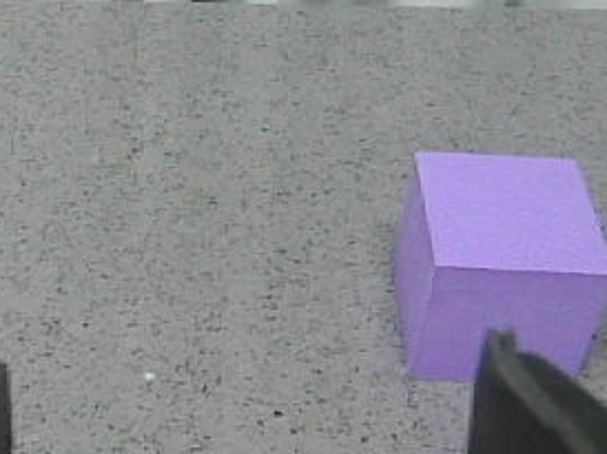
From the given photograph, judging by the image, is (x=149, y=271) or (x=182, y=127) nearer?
(x=149, y=271)

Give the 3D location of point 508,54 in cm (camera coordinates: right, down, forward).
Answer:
(10.7, -9.0, 57.1)

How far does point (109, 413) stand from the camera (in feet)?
1.26

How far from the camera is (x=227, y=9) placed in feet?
1.91

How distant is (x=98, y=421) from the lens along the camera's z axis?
37.9 cm

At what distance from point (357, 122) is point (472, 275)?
16.6 cm

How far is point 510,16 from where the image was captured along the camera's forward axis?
23.56 inches

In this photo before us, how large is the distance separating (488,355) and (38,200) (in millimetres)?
370

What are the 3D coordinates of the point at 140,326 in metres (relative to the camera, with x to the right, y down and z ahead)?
(-0.062, 0.038, 0.413)

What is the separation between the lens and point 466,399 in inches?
15.79

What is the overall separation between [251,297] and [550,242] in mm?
118

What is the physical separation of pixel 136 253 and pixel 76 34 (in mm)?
164

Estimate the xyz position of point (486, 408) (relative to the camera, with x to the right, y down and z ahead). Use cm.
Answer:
(1.8, 1.8, 11.3)

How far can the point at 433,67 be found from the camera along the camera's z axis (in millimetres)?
557

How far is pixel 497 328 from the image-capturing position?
15.23 inches

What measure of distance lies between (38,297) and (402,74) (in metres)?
0.23

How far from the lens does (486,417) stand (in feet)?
0.37

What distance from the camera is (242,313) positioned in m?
0.42

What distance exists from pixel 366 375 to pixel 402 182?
0.11m
